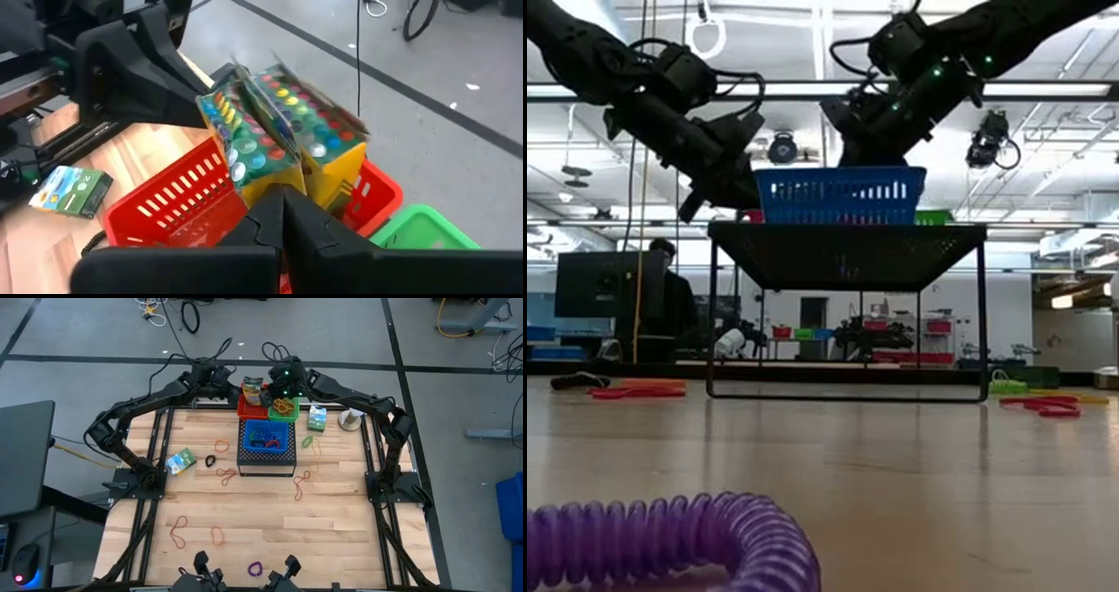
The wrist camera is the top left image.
I need to line up with the small green-white box near 72,189. How far sideways (cm)? 30.2 cm to the left or so.
What's the left-right and up-down distance between where the gripper is pointing and the crayon box near 278,131 (cm)? Just 0.2 cm to the left and 2.2 cm up.
Looking down the gripper's axis, how far ahead of the tips is the crayon box near 278,131 (cm)? 1.5 cm.
gripper pushed 45 cm where it points... still short of the small green-white box near 72,189? Return a boolean. False
